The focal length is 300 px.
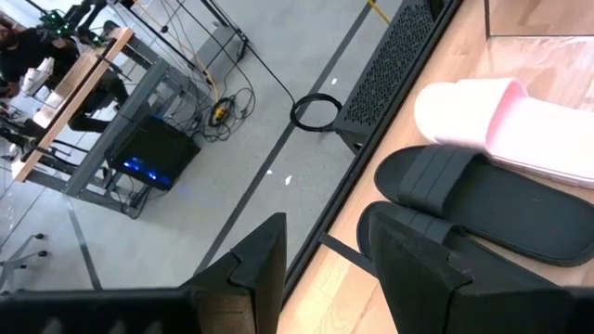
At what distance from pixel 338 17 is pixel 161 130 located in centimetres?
167.0

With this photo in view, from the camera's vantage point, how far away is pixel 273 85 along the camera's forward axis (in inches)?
95.46

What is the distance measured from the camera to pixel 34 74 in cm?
202.5

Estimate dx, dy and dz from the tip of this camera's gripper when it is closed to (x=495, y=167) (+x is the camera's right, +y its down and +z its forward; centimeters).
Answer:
(22.2, -2.2, 24.5)

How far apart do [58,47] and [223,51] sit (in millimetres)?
1373

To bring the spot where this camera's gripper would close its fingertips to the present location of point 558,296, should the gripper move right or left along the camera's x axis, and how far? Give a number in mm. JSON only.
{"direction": "right", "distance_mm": 22}

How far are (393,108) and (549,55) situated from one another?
0.226m

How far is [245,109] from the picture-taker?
247.4cm

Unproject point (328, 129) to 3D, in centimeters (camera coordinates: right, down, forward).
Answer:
(17.4, -24.8, 183.6)

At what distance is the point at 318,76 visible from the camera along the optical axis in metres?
2.205

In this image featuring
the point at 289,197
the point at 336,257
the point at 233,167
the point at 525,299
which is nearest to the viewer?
the point at 525,299

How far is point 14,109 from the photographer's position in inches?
85.51

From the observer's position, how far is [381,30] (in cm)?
208.7

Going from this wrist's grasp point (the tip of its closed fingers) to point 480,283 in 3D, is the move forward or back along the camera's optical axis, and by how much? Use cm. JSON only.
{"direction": "back", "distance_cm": 5.2}

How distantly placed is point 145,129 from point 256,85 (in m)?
0.944

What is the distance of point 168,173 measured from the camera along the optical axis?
2454 millimetres

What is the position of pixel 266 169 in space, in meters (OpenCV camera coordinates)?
(-0.218, -0.005, 2.010)

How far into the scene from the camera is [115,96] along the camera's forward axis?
241.1cm

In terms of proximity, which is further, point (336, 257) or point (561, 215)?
point (336, 257)

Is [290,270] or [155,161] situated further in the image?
[155,161]

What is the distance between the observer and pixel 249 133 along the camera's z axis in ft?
7.547

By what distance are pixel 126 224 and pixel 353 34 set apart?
248.3cm

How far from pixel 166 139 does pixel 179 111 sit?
466 millimetres

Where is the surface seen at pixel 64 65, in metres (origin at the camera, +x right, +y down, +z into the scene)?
(-2.013, -0.897, 2.546)

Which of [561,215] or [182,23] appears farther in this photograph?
[182,23]

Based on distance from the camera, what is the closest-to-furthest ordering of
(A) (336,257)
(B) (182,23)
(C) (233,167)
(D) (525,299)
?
(D) (525,299) → (A) (336,257) → (C) (233,167) → (B) (182,23)

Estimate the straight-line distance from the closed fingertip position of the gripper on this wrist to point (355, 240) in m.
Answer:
0.378
